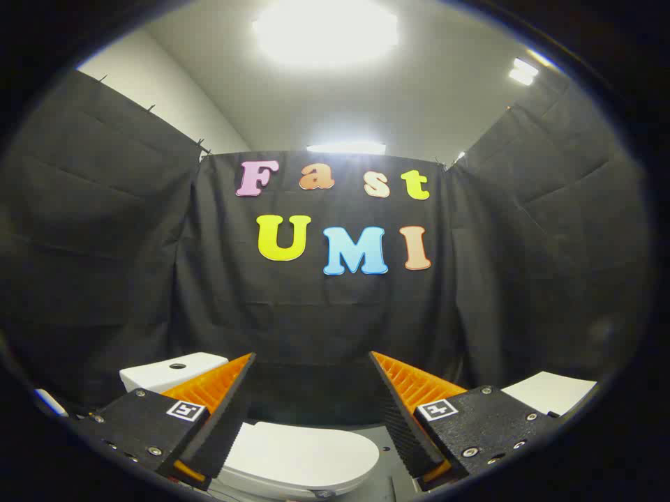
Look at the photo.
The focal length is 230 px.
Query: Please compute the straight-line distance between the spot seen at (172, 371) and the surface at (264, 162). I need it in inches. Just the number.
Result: 65.4
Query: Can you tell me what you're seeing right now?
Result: I see a two-fingered gripper in front of a white toilet, with black curtains behind it carrying colourful letters that spell "Fast UMI", and bright lights on the ceiling.
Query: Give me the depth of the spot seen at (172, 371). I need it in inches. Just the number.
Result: 15.6
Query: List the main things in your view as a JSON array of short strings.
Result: ["gripper fingers", "black curtains", "colourful letters", "ceiling lights", "white toilet", "black-and-white square markers"]
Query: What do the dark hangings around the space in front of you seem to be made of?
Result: Black fabric
